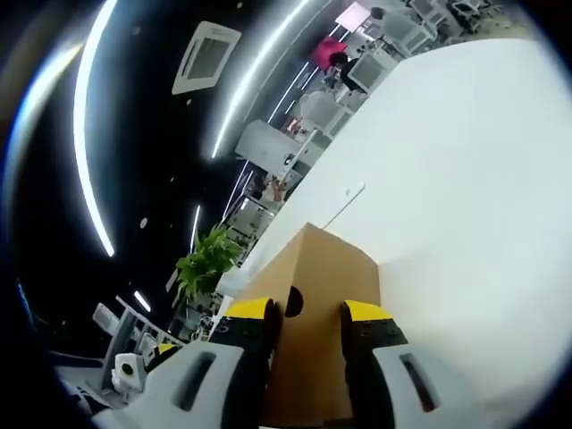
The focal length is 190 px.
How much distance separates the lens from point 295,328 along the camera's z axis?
0.091 m

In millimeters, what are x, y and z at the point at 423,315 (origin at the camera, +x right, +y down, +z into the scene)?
(92, 74, 106)

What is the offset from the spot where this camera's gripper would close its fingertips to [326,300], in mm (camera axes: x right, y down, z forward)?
(5, -1, -14)

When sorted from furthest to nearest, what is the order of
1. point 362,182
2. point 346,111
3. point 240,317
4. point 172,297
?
point 172,297, point 346,111, point 362,182, point 240,317

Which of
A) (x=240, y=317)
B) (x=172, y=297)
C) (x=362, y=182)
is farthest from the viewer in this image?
(x=172, y=297)

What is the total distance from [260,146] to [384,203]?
4902 mm

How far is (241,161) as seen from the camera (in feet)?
15.818

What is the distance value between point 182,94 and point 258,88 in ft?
8.274

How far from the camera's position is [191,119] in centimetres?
219.5

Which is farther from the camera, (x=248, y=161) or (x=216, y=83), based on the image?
(x=248, y=161)

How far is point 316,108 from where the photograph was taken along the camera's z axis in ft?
6.670

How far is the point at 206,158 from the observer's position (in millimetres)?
3498

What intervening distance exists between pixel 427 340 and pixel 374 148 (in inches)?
14.07

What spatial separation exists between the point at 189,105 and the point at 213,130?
1.117m

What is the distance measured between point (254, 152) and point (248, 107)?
123.2 centimetres

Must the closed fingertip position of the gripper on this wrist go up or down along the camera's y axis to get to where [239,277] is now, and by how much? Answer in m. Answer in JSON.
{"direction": "down", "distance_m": 0.202}

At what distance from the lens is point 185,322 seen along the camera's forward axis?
4.033 metres

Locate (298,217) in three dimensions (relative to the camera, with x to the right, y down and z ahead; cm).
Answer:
(-0.8, 0.0, 61.9)

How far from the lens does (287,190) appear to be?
328.0cm

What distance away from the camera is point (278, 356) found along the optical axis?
0.248ft

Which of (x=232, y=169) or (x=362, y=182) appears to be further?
(x=232, y=169)

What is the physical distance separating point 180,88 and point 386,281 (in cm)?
246.2

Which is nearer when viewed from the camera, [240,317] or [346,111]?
[240,317]

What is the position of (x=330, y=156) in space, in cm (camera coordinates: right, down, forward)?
(11.2, -23.7, 69.9)

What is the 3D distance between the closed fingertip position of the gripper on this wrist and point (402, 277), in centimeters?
8.4

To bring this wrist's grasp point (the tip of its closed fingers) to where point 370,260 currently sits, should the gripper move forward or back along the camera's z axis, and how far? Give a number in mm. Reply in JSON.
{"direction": "forward", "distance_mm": 56}

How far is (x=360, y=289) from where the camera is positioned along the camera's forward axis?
0.141m
